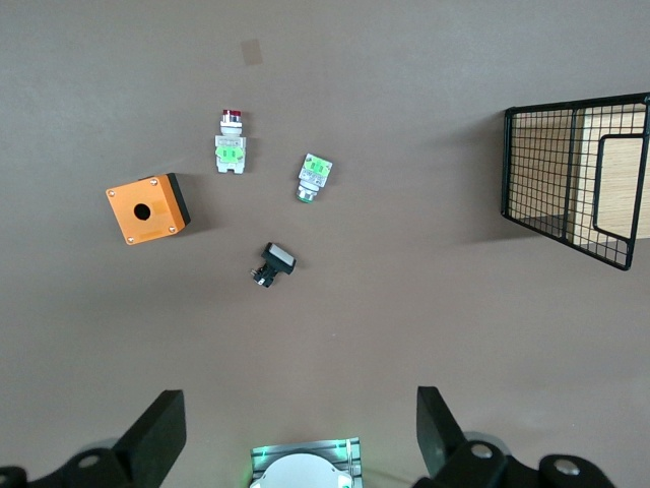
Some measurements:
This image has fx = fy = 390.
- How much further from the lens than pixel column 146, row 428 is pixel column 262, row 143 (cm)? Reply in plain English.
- Along the optical axis, pixel column 262, row 143 is offset behind pixel column 146, row 428 by 43.3 cm.
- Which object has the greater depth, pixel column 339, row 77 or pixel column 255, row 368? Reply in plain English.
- Seen from the camera, of pixel column 339, row 77 and pixel column 255, row 368 the further one is pixel column 255, row 368.
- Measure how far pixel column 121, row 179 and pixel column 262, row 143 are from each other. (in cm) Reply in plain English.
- distance from pixel column 121, row 179 to pixel column 262, row 143 is roughly 20.9 cm
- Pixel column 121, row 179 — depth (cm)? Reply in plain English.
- In camera coordinates, pixel column 121, row 179 has a depth of 56.0 cm.
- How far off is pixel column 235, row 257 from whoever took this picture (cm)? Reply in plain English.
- The camera sees pixel column 235, row 257 at a depth of 60.0 cm.
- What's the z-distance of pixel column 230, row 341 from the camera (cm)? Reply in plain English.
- The range from the camera to pixel column 230, row 341 is 64.0 cm.
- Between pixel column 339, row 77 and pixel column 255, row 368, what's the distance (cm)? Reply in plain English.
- The distance of pixel column 339, row 77 from pixel column 255, row 368 is about 47.0 cm.
